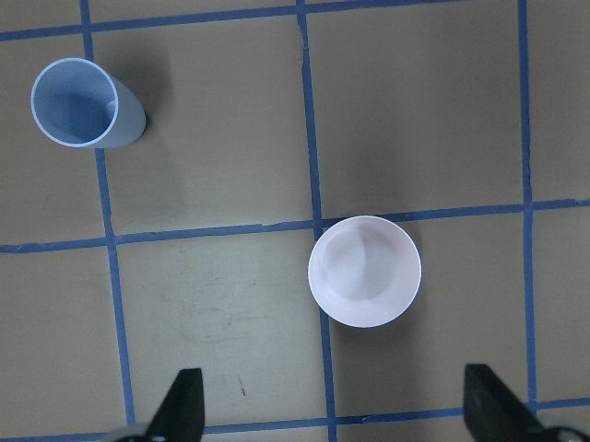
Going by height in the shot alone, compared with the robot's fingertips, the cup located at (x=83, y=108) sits higher.
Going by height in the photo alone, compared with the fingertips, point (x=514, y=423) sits lower.
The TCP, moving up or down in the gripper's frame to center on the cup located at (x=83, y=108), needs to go 14.7 cm up.
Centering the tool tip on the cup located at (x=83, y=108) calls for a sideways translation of 23.8 cm to the left.
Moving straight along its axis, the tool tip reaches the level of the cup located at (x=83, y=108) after 30.4 cm.
